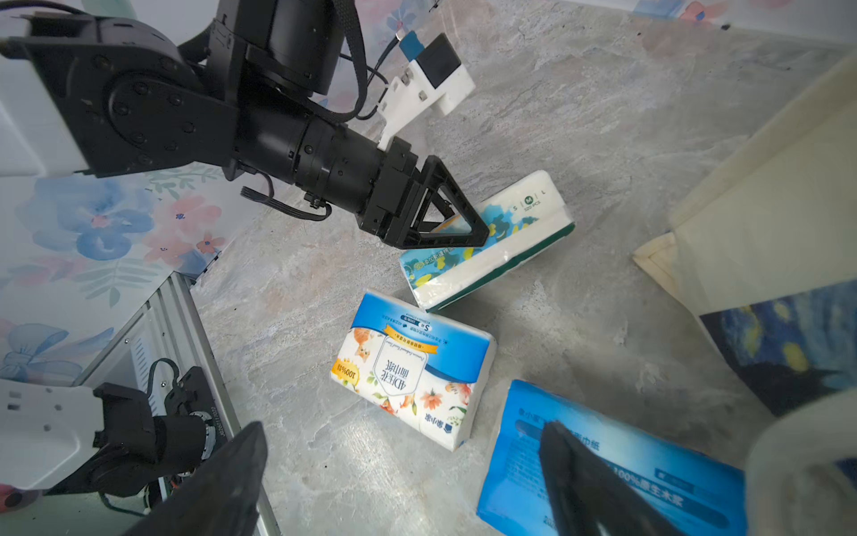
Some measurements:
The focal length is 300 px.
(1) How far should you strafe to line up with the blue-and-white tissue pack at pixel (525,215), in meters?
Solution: right: 0.095
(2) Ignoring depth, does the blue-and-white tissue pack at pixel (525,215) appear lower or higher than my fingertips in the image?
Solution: higher
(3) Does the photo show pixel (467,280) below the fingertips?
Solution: no
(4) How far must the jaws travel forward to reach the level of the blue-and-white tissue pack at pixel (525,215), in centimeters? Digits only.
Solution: 18.2
